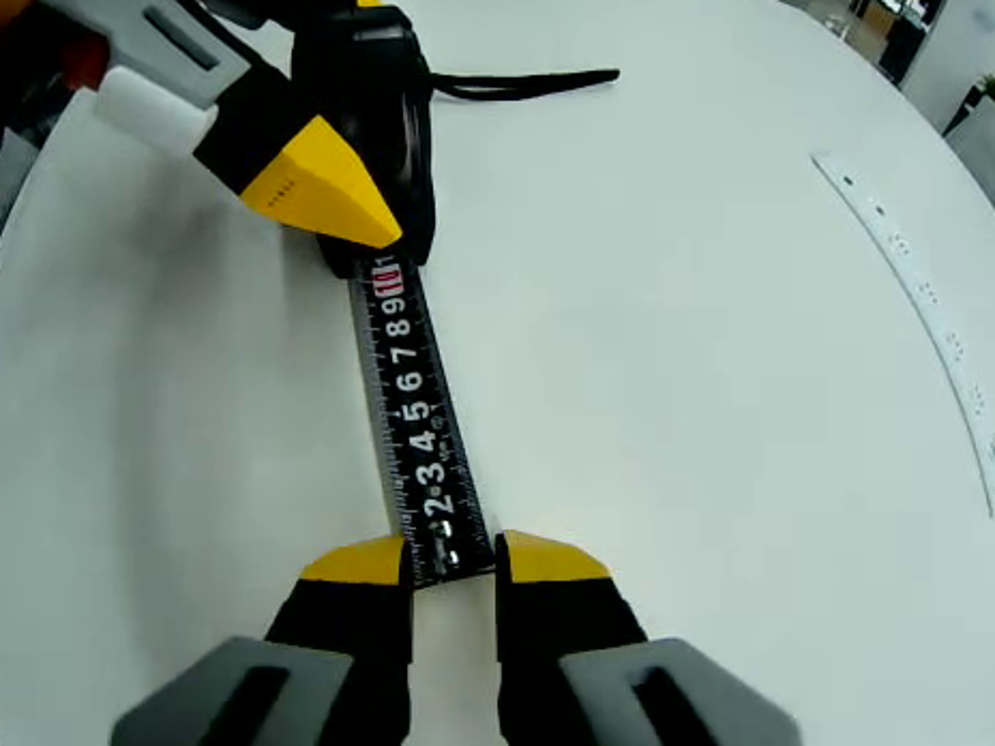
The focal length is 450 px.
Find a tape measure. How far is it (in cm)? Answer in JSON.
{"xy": [429, 479], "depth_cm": 12.2}
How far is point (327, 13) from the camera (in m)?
0.125
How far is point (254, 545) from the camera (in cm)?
12.0
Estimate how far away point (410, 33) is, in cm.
12.2
